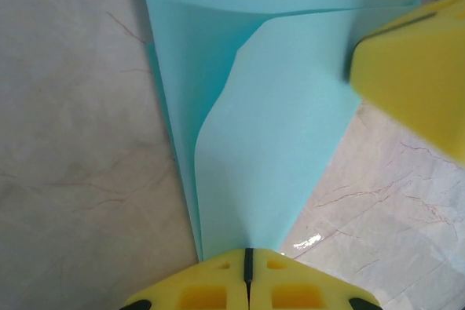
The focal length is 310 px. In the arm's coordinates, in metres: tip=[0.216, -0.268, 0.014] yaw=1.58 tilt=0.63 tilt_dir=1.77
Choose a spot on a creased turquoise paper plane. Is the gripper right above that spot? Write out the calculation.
Creased turquoise paper plane: at (255, 36)
Spot straight below the gripper: (244, 262)
Offset right in the picture ≈ 0.003 m
Offset up in the picture ≈ 0.065 m
Picture right, in the arm's axes = (cos(yaw), sin(yaw)) = (cos(1.58), sin(1.58)) = (-0.009, 1.000)
Picture up, in the arm's axes = (-sin(yaw), cos(yaw)) = (-1.000, -0.009)
Move = offset right × picture right + offset up × picture up = 0.003 × (-0.009, 1.000) + 0.065 × (-1.000, -0.009) = (-0.065, 0.002) m
New position = tip + move = (0.216, -0.268) + (-0.065, 0.002) = (0.151, -0.266) m
Distance to move = √((-0.065)² + 0.002²) = 0.065 m
Lined up (within 0.02 m)? 0.065 ≥ 0.02, so no
